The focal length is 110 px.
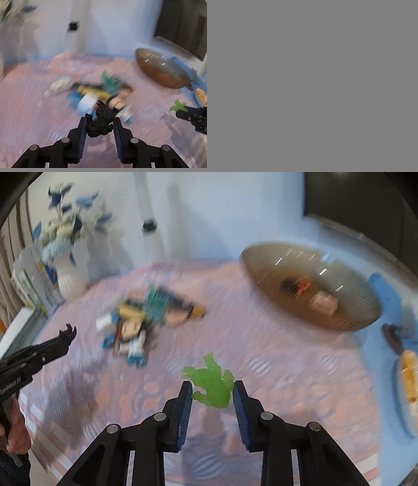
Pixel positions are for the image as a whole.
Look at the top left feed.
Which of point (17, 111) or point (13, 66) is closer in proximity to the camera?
point (17, 111)

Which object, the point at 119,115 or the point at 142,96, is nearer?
the point at 119,115

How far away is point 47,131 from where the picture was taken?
0.517 ft

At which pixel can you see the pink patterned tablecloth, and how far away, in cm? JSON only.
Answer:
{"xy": [13, 124], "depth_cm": 14.1}

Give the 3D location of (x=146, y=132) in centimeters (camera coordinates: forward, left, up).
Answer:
(19.9, -9.2, -10.0)

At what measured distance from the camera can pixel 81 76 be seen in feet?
0.984

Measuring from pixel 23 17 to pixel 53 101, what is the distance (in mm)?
343

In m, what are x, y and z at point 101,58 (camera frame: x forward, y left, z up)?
(0.407, 0.008, 0.100)

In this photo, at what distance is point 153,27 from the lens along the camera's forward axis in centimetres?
49.6

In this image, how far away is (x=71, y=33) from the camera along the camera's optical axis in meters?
0.307

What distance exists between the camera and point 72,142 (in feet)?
0.232

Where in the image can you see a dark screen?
[186,22]

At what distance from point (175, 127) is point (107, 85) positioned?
0.700 ft

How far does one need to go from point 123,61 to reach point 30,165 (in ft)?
1.485

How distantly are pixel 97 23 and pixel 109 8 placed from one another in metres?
0.086

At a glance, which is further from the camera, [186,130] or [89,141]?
[186,130]

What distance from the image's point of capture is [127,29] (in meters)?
0.458

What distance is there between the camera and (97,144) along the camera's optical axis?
0.527 ft

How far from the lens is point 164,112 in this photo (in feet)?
0.842
